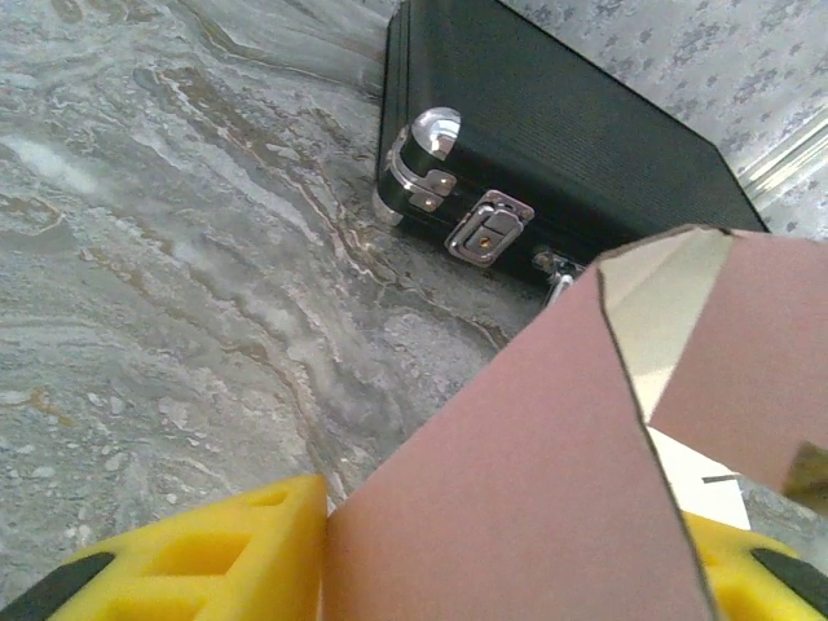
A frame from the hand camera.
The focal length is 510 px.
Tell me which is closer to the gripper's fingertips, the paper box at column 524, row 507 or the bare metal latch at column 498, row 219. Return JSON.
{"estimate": "paper box"}
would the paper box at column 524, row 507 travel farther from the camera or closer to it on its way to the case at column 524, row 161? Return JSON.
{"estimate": "farther"}
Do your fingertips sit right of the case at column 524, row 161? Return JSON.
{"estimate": false}
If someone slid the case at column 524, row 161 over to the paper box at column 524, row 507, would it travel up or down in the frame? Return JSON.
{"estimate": "down"}
